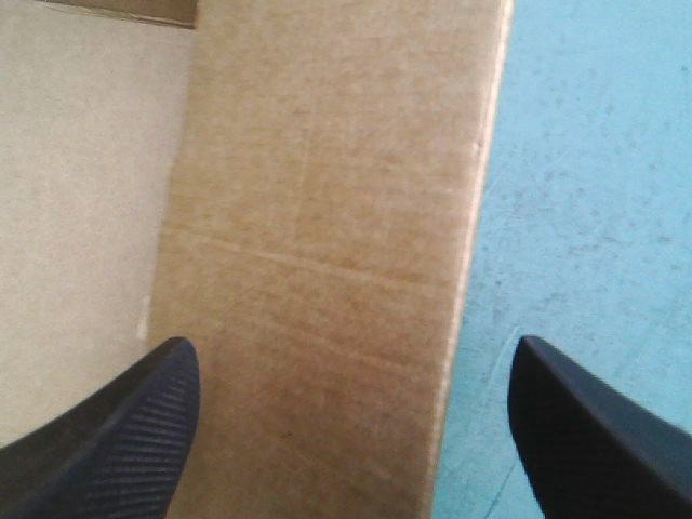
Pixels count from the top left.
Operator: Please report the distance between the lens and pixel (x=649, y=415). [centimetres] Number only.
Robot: 8.6
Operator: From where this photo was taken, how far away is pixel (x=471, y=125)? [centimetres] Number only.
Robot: 10.3
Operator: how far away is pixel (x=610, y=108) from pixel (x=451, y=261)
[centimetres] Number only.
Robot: 15.3
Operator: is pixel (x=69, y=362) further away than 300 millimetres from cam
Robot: No
